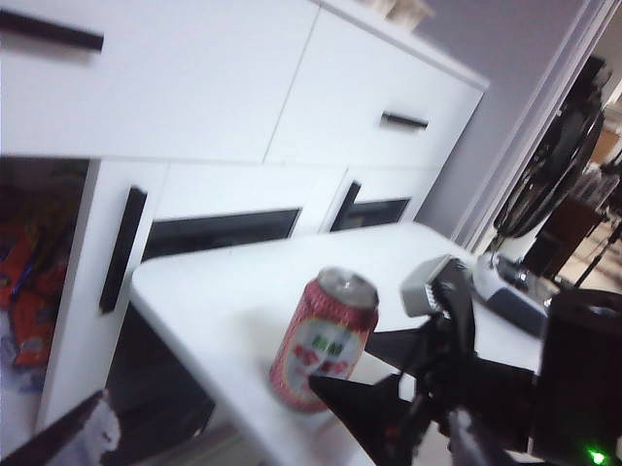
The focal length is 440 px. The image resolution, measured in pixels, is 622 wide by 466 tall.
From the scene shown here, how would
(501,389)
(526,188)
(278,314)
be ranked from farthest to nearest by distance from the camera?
(526,188), (278,314), (501,389)

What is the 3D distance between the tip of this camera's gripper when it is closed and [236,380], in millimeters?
300

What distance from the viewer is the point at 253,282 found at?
1.687 feet

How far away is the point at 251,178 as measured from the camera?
1.769 feet

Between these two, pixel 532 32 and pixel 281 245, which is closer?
pixel 281 245

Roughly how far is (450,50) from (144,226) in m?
0.79

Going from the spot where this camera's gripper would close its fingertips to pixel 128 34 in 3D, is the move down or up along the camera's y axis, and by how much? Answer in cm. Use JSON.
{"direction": "up", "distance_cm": 19.0}

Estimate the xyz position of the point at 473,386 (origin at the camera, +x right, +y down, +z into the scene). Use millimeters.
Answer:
(104, 103, 299)

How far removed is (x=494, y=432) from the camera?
0.29 metres

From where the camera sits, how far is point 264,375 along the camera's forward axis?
39.3cm

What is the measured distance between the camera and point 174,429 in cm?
76.3

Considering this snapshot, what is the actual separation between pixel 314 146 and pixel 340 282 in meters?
0.30

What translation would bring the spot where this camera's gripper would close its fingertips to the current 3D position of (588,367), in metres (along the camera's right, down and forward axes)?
(0.160, 0.037, 0.153)

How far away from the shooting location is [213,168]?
0.48 metres

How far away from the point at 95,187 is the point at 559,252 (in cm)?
378.7

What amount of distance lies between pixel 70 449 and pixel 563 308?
268 millimetres

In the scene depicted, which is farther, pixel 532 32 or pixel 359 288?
pixel 532 32

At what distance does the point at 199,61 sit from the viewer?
15.61 inches

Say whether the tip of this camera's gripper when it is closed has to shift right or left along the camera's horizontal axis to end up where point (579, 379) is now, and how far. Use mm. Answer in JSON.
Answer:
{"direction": "right", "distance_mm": 158}

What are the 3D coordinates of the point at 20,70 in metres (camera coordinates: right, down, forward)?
(-0.202, -0.111, 0.298)

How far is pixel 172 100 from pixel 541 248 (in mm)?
3655

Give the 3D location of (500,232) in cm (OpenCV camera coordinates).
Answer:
(54.1, -0.5, 132.5)

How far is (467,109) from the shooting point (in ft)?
3.07

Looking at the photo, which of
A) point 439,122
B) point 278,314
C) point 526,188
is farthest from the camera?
point 526,188

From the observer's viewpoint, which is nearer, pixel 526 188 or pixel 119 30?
pixel 119 30

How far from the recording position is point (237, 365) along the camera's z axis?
39.1 cm

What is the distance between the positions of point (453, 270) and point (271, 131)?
0.978 feet
